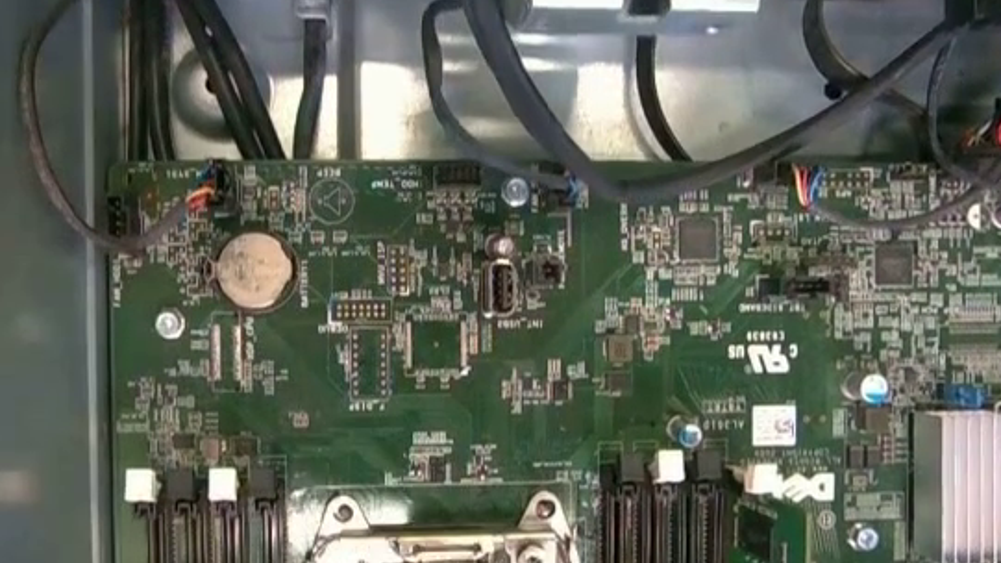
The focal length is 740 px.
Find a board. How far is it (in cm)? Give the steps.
Pixel: (463, 352)
Edge pixels: (114, 440), (911, 450)
Size in pixels = √((911 - 114)² + (450 - 440)²) = 797 px
True size ≈ 22.5 cm
Depth = focal length · true size / size in pixels = 740 · 22.5 / 797 = 20.9 cm
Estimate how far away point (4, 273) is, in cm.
15.0
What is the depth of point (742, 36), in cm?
22.0
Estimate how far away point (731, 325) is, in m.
0.21
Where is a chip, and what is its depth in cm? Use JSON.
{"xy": [698, 243], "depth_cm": 20.6}
